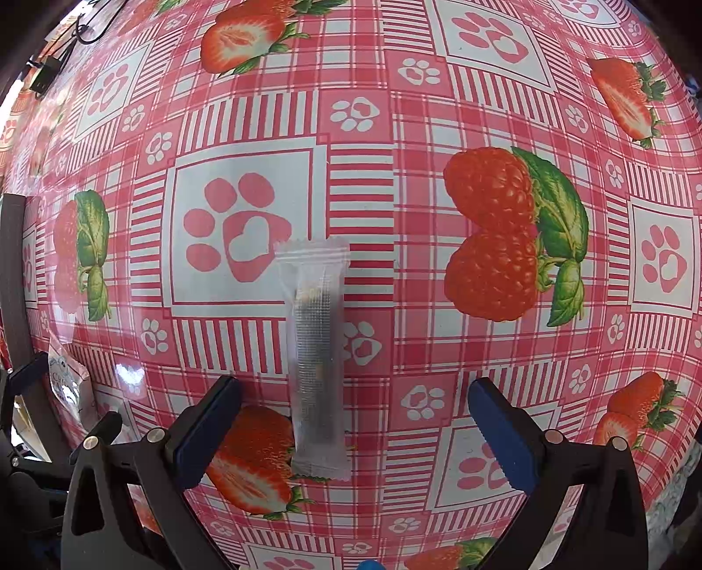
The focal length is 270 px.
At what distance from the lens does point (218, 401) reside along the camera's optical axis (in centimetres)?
9.7

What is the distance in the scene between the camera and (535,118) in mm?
113

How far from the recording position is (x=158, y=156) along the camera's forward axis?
0.117m

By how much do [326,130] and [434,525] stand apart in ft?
0.958

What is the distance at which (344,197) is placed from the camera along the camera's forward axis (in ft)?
0.415

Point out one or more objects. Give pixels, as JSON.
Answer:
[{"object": "clear slim stick-shaped snack sachet", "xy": [317, 354]}]

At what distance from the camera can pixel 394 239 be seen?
129 mm

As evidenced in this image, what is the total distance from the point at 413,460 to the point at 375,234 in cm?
13.9

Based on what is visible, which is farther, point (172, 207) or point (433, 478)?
point (433, 478)

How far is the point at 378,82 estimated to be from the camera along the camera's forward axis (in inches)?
4.48

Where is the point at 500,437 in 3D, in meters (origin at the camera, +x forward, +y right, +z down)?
(0.081, 0.055, 0.052)

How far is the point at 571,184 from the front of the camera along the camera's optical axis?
0.391 ft

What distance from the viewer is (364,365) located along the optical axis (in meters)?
0.140

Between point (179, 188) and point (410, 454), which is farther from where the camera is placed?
point (410, 454)

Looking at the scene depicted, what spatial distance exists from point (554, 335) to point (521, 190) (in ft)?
0.296

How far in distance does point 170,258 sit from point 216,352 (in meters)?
0.061

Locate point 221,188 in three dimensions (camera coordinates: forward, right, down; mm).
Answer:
(122, -70, -58)
